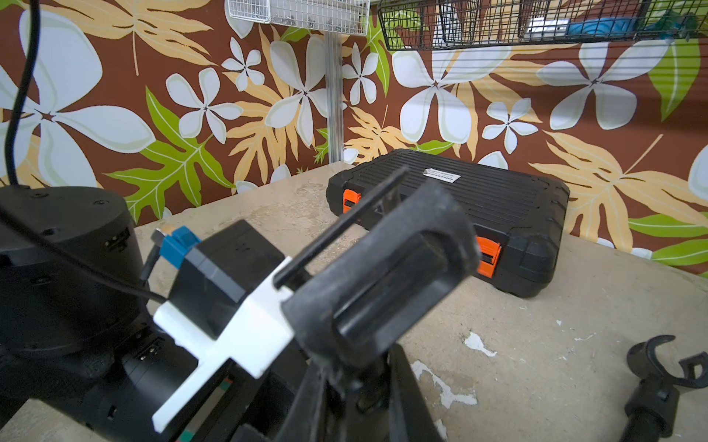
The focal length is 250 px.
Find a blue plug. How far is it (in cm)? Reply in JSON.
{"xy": [178, 241], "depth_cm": 9.8}
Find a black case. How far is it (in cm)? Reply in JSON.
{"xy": [478, 198], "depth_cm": 39.1}
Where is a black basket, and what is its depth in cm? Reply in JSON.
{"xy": [498, 22], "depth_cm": 44.6}
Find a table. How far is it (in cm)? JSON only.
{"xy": [574, 314], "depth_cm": 30.3}
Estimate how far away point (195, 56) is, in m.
0.499
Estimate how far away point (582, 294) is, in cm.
33.1
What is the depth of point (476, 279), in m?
0.354
